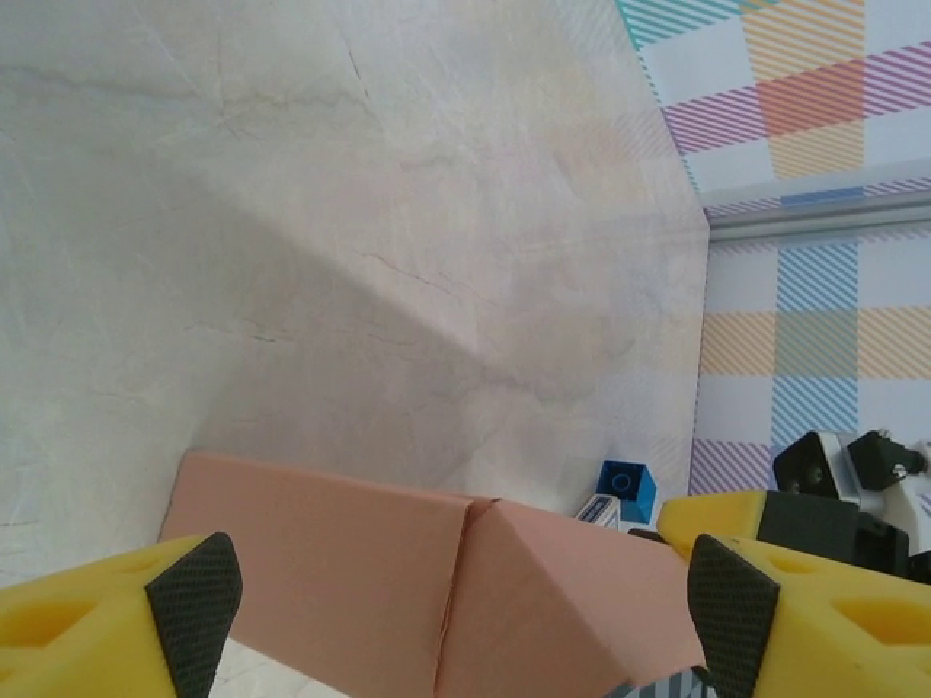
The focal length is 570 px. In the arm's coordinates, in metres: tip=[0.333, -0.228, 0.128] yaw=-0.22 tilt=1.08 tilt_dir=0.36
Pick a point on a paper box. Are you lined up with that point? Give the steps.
Paper box: pixel (437, 582)
Spot straight below the gripper: (116, 496)
Gap right in the picture: about 0.016 m
Gap up in the picture: about -0.010 m
Picture right, in the arm's axes = (cos(yaw), sin(yaw)) = (cos(-0.22), sin(-0.22)) = (0.976, -0.218)
Picture up, in the arm's axes = (-sin(yaw), cos(yaw)) = (0.218, 0.976)
Move = gap right * picture right + gap up * picture up = 0.016 * (0.976, -0.218) + (-0.010) * (0.218, 0.976) = (0.013, -0.013) m
Goal = tip + move = (0.333, -0.228) + (0.013, -0.013) = (0.346, -0.241) m
Distance to move = sqrt(0.013^2 + (-0.013)^2) = 0.018 m
Lined up (within 0.02 m)? 0.018 < 0.02, so yes
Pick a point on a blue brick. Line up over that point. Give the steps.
Blue brick: pixel (626, 487)
Spot straight below the gripper: (116, 496)
Gap right in the picture: about 0.344 m
Gap up in the picture: about -0.050 m
Picture right, in the arm's axes = (cos(yaw), sin(yaw)) = (cos(-0.22), sin(-0.22)) = (0.976, -0.218)
Picture up, in the arm's axes = (-sin(yaw), cos(yaw)) = (0.218, 0.976)
Move = gap right * picture right + gap up * picture up = 0.344 * (0.976, -0.218) + (-0.050) * (0.218, 0.976) = (0.325, -0.124) m
Goal = tip + move = (0.333, -0.228) + (0.325, -0.124) = (0.658, -0.352) m
Distance to move = sqrt(0.325^2 + (-0.124)^2) = 0.348 m
Lined up before the move (within 0.02 m)? 0.348 >= 0.02, so no
